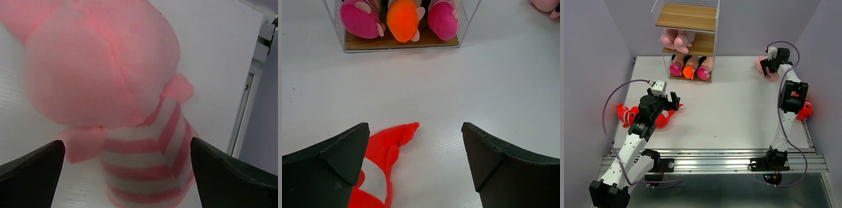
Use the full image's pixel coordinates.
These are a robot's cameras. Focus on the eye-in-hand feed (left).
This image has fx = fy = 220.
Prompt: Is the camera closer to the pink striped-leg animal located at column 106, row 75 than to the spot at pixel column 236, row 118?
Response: yes

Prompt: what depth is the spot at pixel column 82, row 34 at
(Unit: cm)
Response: 12.5 centimetres

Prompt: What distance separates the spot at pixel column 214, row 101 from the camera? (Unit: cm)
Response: 24.0 centimetres

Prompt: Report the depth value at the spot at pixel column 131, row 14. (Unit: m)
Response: 0.130 metres

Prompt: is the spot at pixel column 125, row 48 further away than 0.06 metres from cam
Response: yes

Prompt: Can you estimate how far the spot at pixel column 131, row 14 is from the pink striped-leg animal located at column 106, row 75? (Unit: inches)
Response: 1.5 inches

